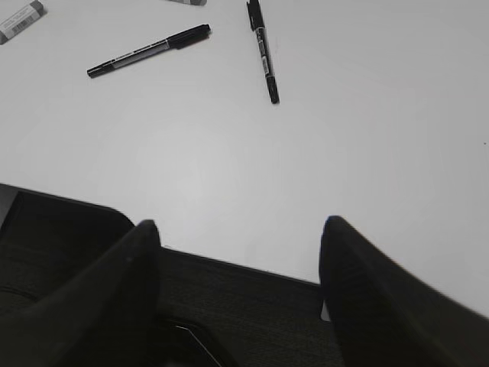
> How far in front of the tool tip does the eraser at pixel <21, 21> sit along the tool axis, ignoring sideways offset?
36.0 cm more.
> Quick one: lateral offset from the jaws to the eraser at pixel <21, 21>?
From here, 24.0 cm to the left.
